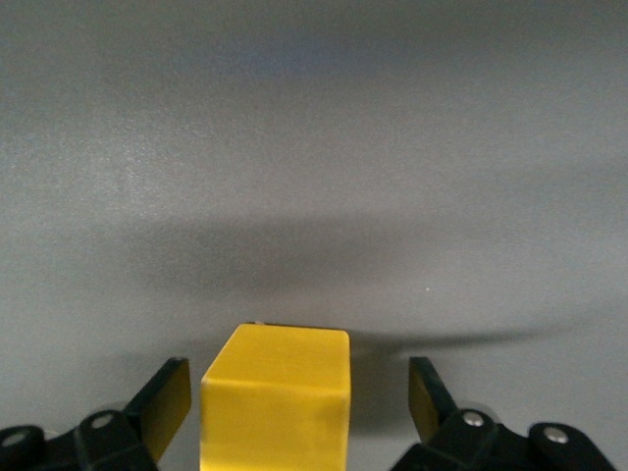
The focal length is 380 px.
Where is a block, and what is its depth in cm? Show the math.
Location: (276, 397)
Opposite edges: (200, 397), (350, 397)
Size in the image = 350 - 200 = 150 px
Actual size ≈ 4.8 cm
Depth = focal length · actual size / size in the image = 380 · 4.8 / 150 = 12.2 cm
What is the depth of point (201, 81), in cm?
15.5
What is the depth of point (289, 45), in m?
0.151
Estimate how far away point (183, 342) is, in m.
0.174
